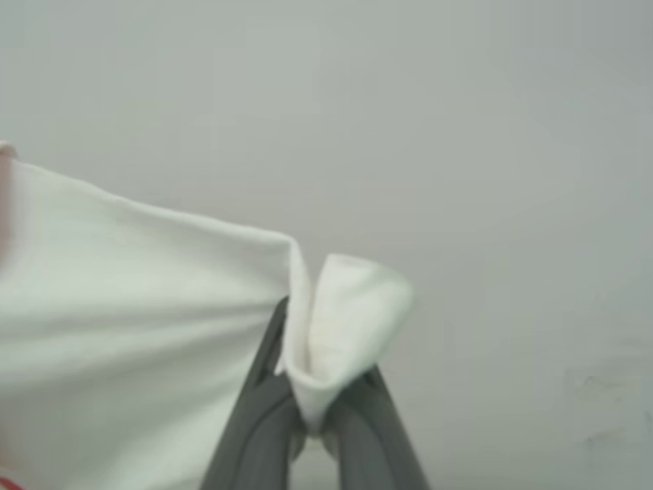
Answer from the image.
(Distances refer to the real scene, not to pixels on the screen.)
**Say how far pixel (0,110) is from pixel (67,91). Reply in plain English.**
It's about 7.8 cm.

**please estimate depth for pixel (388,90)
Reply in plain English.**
That's 46.9 cm.

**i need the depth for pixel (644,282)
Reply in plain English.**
Estimated at 52.0 cm.

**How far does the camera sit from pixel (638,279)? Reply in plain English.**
I'd estimate 51.9 cm.

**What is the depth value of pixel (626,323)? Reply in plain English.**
Roughly 53.6 cm from the viewpoint.

